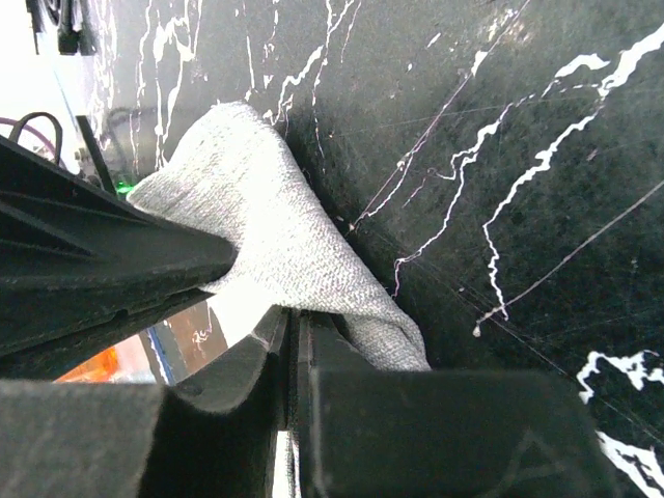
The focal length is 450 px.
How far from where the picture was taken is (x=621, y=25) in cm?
7.0

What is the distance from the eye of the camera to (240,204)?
0.449ft

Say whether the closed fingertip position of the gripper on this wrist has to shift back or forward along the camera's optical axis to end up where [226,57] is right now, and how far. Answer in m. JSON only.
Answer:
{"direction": "forward", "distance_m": 0.024}

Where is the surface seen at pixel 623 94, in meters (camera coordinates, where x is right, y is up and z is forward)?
(0.046, 0.024, 0.072)

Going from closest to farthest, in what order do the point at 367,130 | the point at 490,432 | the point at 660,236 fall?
the point at 490,432, the point at 660,236, the point at 367,130

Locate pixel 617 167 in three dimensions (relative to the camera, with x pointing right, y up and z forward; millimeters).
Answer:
(47, 13, 75)

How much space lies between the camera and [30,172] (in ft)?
0.36

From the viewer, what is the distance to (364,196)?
0.416 ft

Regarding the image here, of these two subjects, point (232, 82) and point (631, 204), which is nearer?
point (631, 204)

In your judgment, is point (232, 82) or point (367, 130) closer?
point (367, 130)

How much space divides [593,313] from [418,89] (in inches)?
2.35

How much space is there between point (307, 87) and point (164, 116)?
0.14m

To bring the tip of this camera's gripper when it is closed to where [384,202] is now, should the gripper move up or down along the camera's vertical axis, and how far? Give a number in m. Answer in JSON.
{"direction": "up", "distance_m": 0.031}

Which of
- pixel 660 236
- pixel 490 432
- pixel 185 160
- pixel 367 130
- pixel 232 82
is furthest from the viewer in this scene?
pixel 232 82

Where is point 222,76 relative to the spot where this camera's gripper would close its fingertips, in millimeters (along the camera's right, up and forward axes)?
(-32, 88, 30)

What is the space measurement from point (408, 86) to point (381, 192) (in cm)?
2.8

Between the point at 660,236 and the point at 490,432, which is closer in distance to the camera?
the point at 490,432

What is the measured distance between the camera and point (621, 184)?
2.95 inches

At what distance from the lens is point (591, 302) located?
3.28 inches

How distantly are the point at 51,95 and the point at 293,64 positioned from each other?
0.59 m

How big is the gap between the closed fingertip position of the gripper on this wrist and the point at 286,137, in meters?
0.06

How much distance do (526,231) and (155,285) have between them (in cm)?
8.3

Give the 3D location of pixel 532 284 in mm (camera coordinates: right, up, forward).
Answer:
(41, -7, 92)

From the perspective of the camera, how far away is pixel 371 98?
11.6cm

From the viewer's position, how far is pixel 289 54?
140mm

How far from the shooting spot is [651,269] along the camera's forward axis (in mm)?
74
